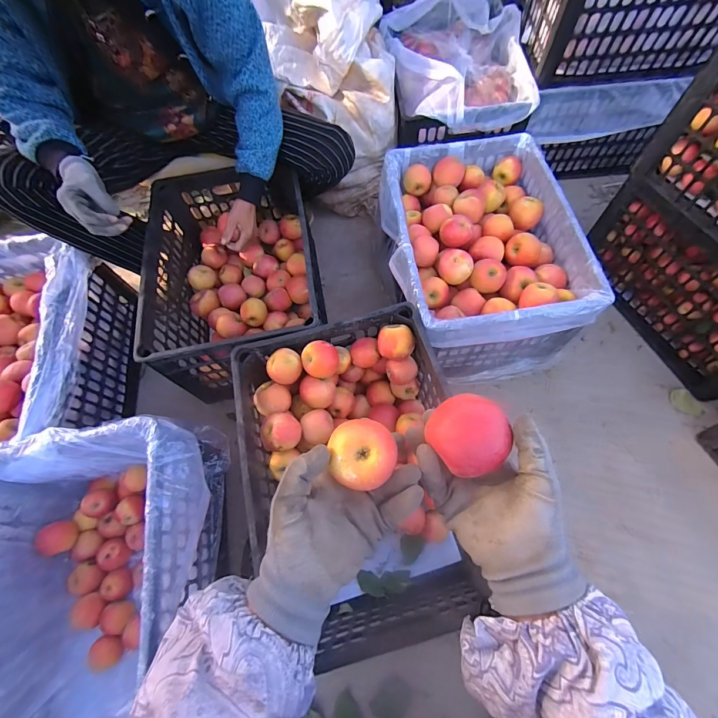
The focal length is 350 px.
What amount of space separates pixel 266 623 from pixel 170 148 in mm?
1078

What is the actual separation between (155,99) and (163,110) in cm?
2.6

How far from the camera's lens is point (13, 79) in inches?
24.55

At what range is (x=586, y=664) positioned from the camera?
214 mm

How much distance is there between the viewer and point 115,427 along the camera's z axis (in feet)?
1.88

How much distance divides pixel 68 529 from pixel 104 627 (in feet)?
0.64

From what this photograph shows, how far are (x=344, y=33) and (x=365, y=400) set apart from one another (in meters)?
0.90

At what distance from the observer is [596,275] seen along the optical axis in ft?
2.10

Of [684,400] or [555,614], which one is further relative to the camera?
[684,400]

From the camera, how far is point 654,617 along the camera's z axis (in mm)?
685

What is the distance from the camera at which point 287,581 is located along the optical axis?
26.1 cm

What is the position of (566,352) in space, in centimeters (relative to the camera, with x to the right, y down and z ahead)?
(52.9, -1.6, 88.2)

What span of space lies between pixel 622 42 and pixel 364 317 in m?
0.93

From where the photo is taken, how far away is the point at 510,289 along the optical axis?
2.323 feet

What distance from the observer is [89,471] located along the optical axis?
26.53 inches

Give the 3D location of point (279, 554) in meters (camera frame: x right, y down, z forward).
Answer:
(-0.061, 0.150, 0.265)

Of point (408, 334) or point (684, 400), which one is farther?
point (684, 400)

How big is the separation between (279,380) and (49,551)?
561mm

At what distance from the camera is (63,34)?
2.112 feet

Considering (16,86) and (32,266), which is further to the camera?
(32,266)

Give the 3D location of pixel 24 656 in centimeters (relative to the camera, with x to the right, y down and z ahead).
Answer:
(-56.2, 50.0, 58.0)

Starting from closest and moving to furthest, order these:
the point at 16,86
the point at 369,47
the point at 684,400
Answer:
the point at 16,86, the point at 684,400, the point at 369,47

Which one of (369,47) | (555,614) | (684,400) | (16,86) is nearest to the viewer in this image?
(555,614)
